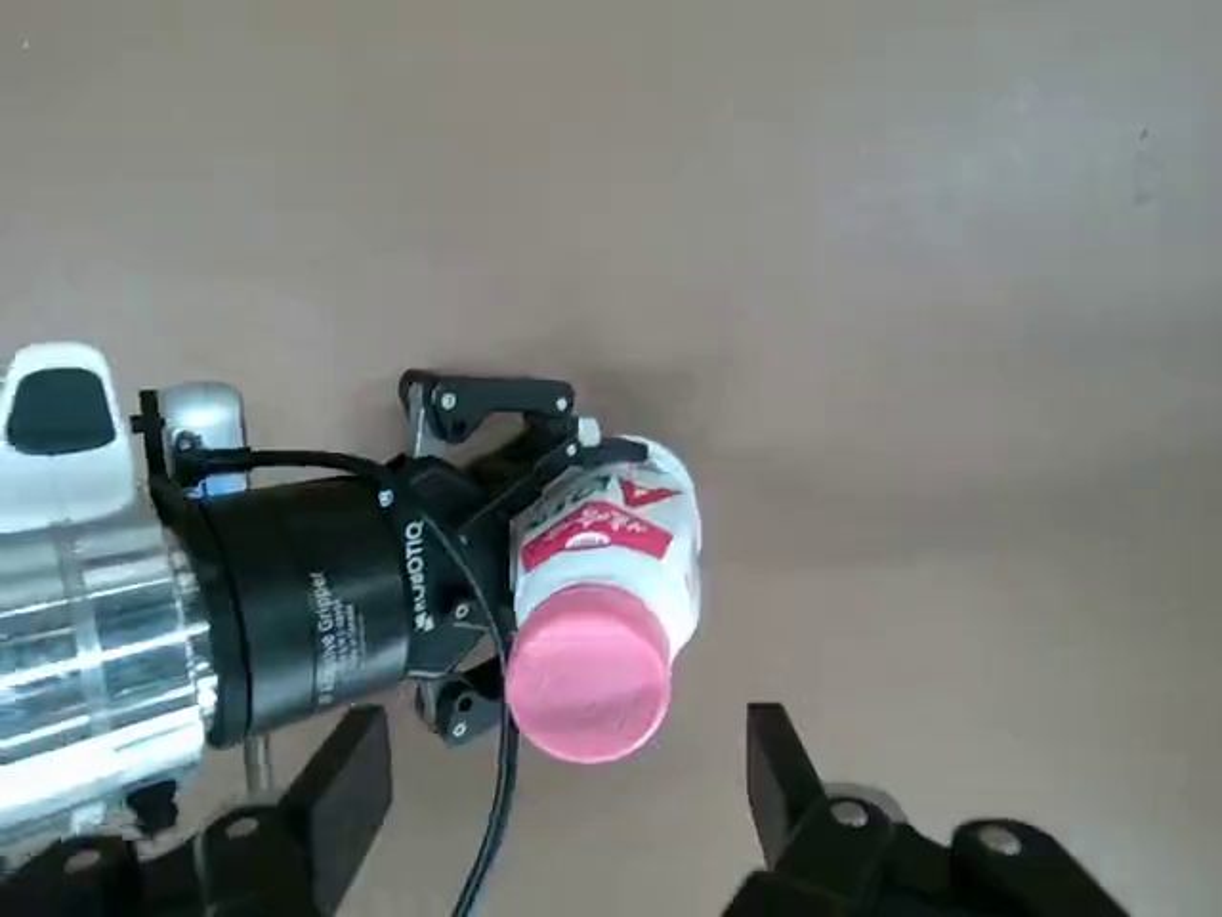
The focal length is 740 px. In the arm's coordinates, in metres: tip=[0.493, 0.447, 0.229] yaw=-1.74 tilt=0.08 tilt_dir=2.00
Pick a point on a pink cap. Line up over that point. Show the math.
Pink cap: at (587, 682)
Going straight down, the gripper lands at: (584, 674)
Offset right in the picture ≈ 0.000 m
Offset up in the picture ≈ -0.002 m
Picture right, in the arm's axes = (cos(yaw), sin(yaw)) = (cos(-1.74), sin(-1.74)) = (-0.168, -0.986)
Picture up, in the arm's axes = (-sin(yaw), cos(yaw)) = (0.986, -0.168)
Move = offset right · picture right + offset up · picture up = 0.000 · (-0.168, -0.986) + (-0.002) · (0.986, -0.168) = (-0.002, 0.000) m
Target = tip + move = (0.493, 0.447) + (-0.002, 0.000) = (0.491, 0.447) m
Length of the move = √((-0.002)² + 0.000²) = 0.002 m
Lined up before the move (within 0.02 m)? 0.002 < 0.02, so yes
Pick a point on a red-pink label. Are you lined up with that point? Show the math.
Red-pink label: at (596, 524)
Going straight down, the gripper lands at: (584, 674)
Offset right in the picture ≈ -0.002 m
Offset up in the picture ≈ 0.024 m
Picture right, in the arm's axes = (cos(yaw), sin(yaw)) = (cos(-1.74), sin(-1.74)) = (-0.168, -0.986)
Picture up, in the arm's axes = (-sin(yaw), cos(yaw)) = (0.986, -0.168)
Move = offset right · picture right + offset up · picture up = -0.002 · (-0.168, -0.986) + 0.024 · (0.986, -0.168) = (0.024, -0.002) m
Target = tip + move = (0.493, 0.447) + (0.024, -0.002) = (0.517, 0.445) m
Length of the move = √(0.024² + (-0.002)²) = 0.024 m
Lined up (within 0.02 m)? 0.024 ≥ 0.02, so no
